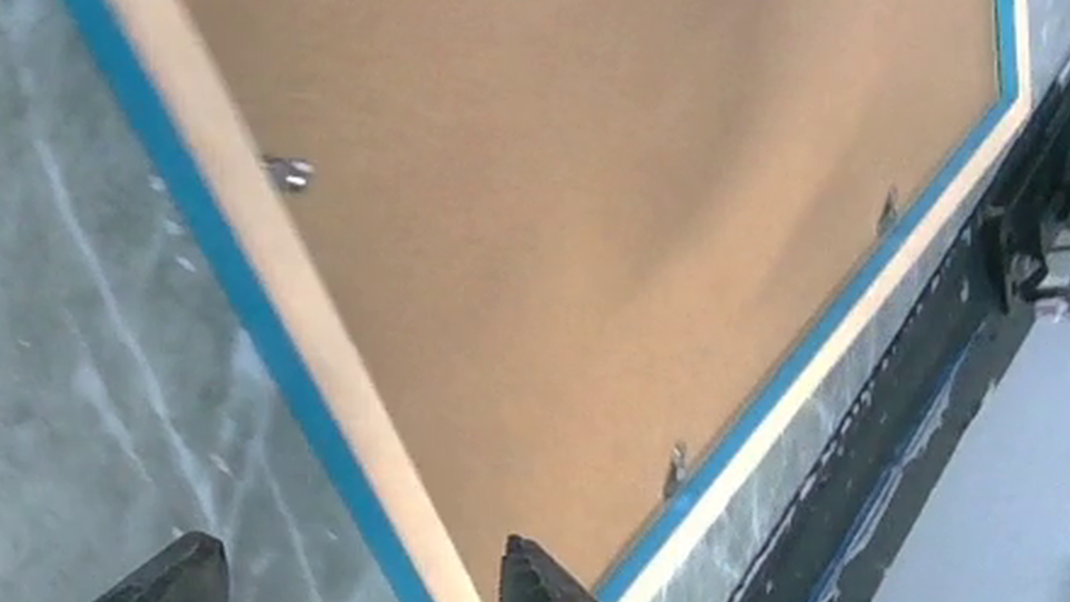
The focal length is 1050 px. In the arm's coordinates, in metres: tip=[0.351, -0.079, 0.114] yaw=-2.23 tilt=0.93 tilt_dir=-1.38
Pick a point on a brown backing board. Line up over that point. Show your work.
Brown backing board: pixel (607, 57)
Spot straight below the gripper: (35, 410)
Offset right in the picture ≈ 0.183 m
Offset up in the picture ≈ 0.086 m
Picture right, in the arm's axes = (cos(yaw), sin(yaw)) = (cos(-2.23), sin(-2.23)) = (-0.612, -0.790)
Picture up, in the arm's axes = (-sin(yaw), cos(yaw)) = (0.790, -0.612)
Move = offset right · picture right + offset up · picture up = 0.183 · (-0.612, -0.790) + 0.086 · (0.790, -0.612) = (-0.044, -0.197) m
New position = tip + move = (0.351, -0.079) + (-0.044, -0.197) = (0.307, -0.276) m
Length of the move = √((-0.044)² + (-0.197)²) = 0.202 m
Lined up before the move (within 0.02 m)? 0.202 ≥ 0.02, so no
